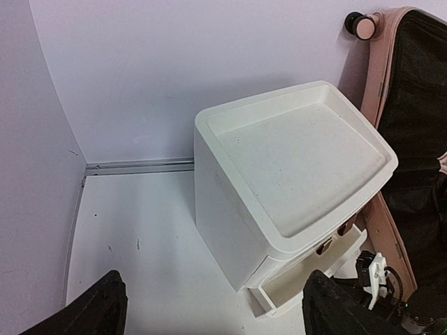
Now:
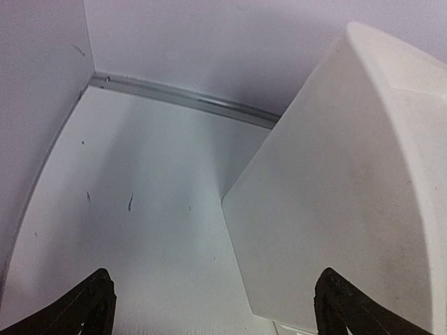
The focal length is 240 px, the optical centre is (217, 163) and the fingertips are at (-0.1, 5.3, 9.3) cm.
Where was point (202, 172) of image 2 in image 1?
[179, 211]
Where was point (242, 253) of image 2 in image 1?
[215, 254]
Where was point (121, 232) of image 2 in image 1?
[137, 263]
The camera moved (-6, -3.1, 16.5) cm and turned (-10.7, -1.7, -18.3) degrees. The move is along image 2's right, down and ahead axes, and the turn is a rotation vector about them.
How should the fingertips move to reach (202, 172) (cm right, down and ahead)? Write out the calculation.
Match in image 1: (179, 211)
Lens distortion: too large to triangulate
Depth by eye ≈ 35.1 cm
Right of the camera = (x - centre x) · depth / focal length = (202 - 217) · 35.1 / 240 = -2.2 cm
Down from the camera = (y - centre y) · depth / focal length = (172 - 163) · 35.1 / 240 = 1.3 cm
From the fingertips = (right, down, depth) - fingertips = (-2.2, 1.3, 35.1) - (-0.1, 5.3, 9.3) = (-2.1, -4.0, 25.8) cm
Would the fingertips close on that exact spot? no
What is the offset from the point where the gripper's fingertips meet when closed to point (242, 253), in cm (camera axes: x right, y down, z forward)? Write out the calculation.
Match in image 1: (215, 254)
Lens distortion: small
With the camera's turn undone = (215, 254) rotated by (10.7, 1.7, 18.3) degrees = (202, 202)
Shift in y = 202 - 253 = -51 px
Pixels from centre = 202 - 163 = 39 px
Depth = (focal length · move down - pixels from centre · move ahead) / shift = (240 · (-3.1) - 39 · 16.5) / (-51) = (-744 - 643.5) / (-51) = -1387.5 / (-51) = 27.2 cm
Right of the camera ≈ 2.9 cm
Down from the camera ≈ 10.8 cm
From the fingertips = (right, down, depth) - fingertips = (2.9, 10.8, 27.2) - (-0.1, 5.3, 9.3) = (3.0, 5.5, 17.9) cm
Would the fingertips close on that exact spot? no
